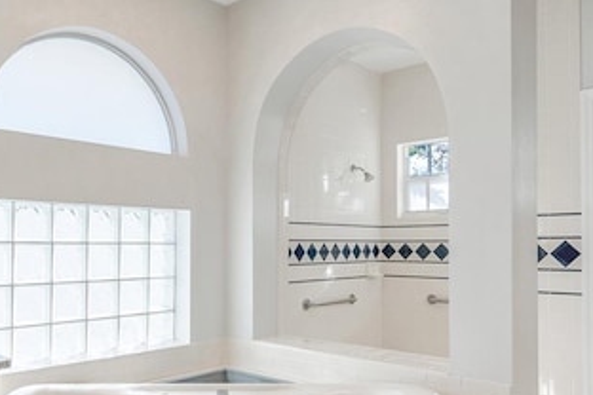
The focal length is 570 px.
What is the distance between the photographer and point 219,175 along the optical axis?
10.6ft

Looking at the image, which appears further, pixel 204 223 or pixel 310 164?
pixel 310 164

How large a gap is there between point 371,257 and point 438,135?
0.99 m

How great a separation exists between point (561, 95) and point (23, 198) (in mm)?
2632

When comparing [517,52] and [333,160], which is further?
[333,160]

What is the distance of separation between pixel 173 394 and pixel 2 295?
0.88 m

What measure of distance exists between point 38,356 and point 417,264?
108 inches

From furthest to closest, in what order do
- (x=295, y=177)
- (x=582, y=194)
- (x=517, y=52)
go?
(x=295, y=177), (x=582, y=194), (x=517, y=52)

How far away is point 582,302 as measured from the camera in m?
2.93

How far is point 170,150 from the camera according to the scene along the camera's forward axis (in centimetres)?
308

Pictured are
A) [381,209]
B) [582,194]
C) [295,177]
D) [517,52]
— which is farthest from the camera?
[381,209]

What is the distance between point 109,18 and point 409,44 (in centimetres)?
140

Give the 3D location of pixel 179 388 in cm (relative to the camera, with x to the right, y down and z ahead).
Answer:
(-50, 82, 233)

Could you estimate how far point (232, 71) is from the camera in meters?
3.33

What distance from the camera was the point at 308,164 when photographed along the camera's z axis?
377cm

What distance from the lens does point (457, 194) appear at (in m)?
2.46

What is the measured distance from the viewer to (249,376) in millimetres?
3012

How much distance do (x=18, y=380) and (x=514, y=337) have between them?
201 centimetres

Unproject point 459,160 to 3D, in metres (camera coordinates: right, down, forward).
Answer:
(0.64, -0.14, 2.46)

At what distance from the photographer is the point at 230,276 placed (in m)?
3.21

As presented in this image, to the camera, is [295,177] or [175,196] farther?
[295,177]

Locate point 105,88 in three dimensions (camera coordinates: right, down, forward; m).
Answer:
(-0.97, -0.55, 2.80)

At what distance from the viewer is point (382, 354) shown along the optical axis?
2768 mm
